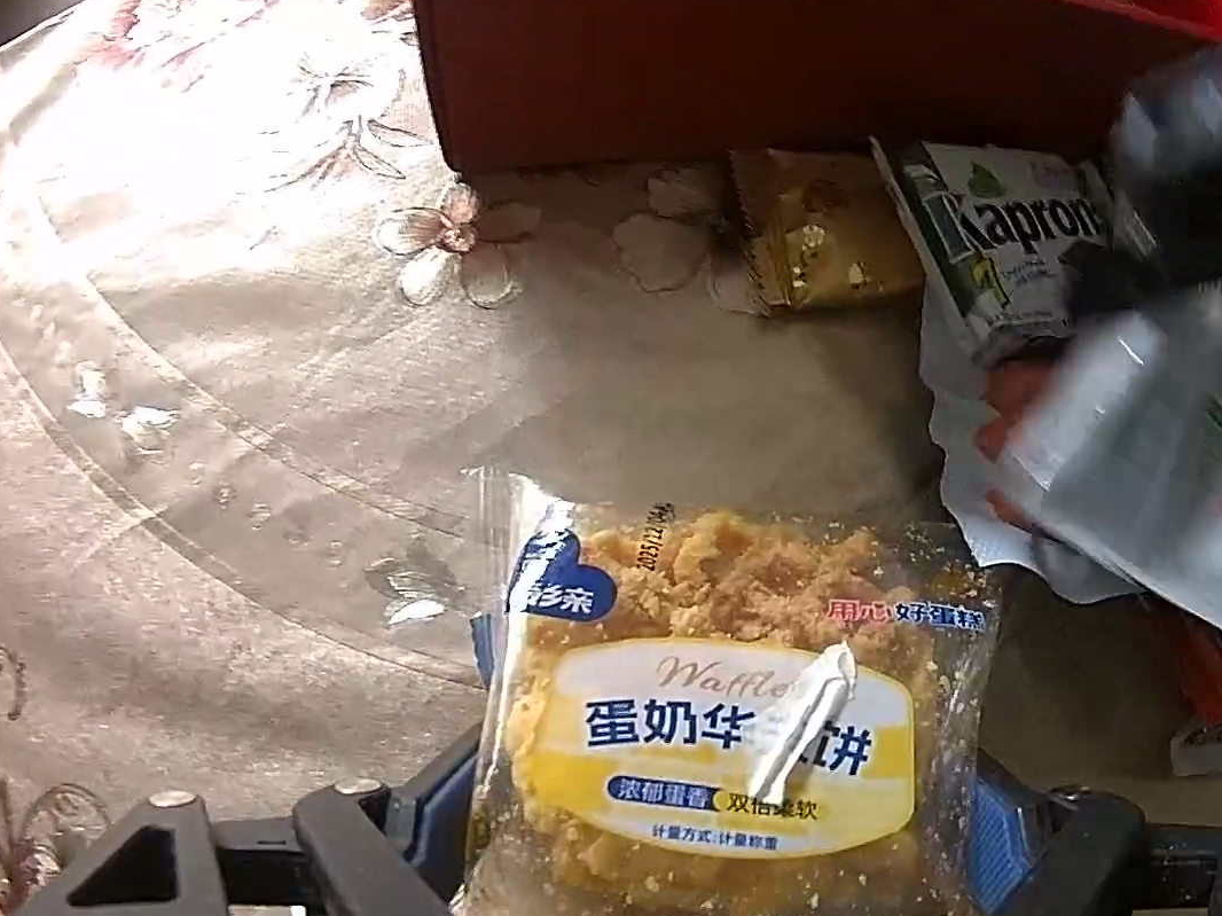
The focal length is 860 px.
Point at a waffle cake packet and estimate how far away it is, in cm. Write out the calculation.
Location: (726, 765)
Opposite edges: (486, 719), (975, 757)
Apparent size = √((975 − 486)² + (757 − 719)²) = 490 px
Physical size ≈ 7.1 cm
Distance = focal length × physical size / apparent size = 860 × 7.1 / 490 = 12.5 cm
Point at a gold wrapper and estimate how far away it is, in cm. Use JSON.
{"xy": [822, 233], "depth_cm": 19.6}
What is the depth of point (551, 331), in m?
0.19
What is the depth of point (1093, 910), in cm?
7.2
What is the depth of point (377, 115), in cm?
20.0
